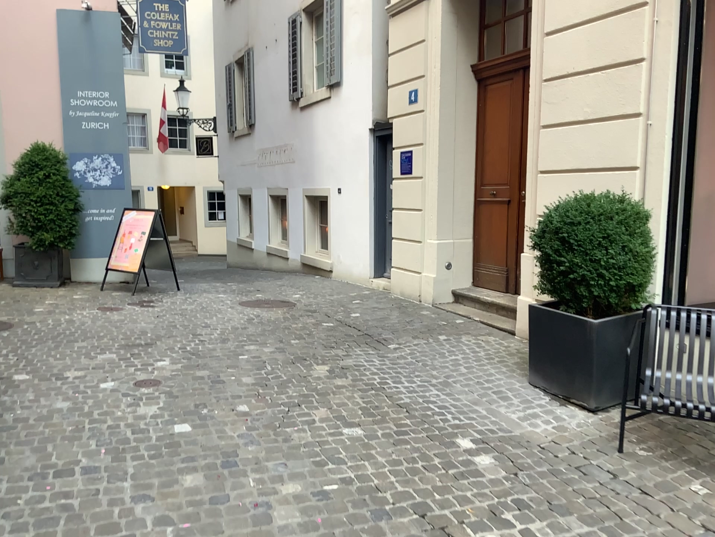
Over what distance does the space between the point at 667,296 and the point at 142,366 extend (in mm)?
3787

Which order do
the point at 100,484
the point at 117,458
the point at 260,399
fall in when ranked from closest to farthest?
the point at 100,484
the point at 117,458
the point at 260,399

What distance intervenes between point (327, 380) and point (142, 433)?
4.55 feet

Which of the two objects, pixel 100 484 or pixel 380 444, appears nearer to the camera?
pixel 100 484

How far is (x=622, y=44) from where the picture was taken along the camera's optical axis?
4.31m

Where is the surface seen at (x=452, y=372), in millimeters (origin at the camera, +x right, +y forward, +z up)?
(764, 4508, -781)

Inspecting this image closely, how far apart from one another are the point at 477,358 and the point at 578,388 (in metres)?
1.03

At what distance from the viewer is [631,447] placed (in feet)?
11.0

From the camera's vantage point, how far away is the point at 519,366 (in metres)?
4.72

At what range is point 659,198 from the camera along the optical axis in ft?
13.6

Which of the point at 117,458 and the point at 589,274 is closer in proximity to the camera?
the point at 117,458

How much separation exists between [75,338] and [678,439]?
4.35 metres

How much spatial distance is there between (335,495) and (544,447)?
133 centimetres

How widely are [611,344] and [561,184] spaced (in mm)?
1593

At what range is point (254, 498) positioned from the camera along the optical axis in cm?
259

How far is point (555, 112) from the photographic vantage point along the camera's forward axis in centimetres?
489

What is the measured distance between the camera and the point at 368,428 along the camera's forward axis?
341 cm

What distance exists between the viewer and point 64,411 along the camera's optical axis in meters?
3.33

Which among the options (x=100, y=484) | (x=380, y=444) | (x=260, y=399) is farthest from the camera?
(x=260, y=399)

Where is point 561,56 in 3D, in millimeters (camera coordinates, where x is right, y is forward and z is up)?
(1702, 4828, 1723)

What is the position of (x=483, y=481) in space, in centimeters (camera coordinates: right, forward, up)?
(64, 291, -103)

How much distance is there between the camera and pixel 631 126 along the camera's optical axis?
431 cm
